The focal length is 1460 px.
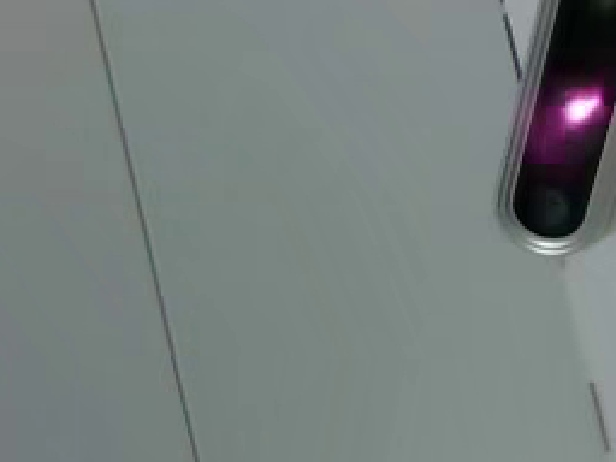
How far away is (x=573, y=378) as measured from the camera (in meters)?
0.923

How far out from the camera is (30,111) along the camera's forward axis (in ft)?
1.937

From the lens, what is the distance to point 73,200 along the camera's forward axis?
23.69 inches

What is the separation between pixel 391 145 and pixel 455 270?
0.276 ft

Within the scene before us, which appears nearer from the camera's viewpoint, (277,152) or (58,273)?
(58,273)

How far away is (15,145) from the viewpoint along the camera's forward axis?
581 millimetres

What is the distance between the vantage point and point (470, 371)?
83.0cm

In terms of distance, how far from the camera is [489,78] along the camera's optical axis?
89.7 cm

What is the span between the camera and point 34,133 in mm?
591

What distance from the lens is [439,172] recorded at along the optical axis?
0.836 metres

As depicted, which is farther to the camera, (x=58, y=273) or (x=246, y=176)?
(x=246, y=176)

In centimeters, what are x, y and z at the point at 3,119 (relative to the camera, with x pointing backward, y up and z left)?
(-57.7, 4.5, 12.1)

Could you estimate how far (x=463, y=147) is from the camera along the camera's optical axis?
86.2 cm

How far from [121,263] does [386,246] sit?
7.97 inches

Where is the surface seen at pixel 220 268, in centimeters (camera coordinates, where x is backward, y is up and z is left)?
(-67.1, -1.7, 4.0)

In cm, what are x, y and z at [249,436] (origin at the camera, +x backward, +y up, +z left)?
(-67.0, -9.4, 2.6)

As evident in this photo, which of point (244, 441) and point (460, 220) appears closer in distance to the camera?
point (244, 441)

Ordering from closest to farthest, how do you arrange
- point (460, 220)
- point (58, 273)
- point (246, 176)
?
point (58, 273) < point (246, 176) < point (460, 220)

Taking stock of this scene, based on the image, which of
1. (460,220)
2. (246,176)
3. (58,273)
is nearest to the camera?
(58,273)

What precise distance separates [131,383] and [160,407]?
0.020 m

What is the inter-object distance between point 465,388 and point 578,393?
12.8 cm

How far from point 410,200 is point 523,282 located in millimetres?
119

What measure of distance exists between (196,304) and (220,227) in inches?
1.64
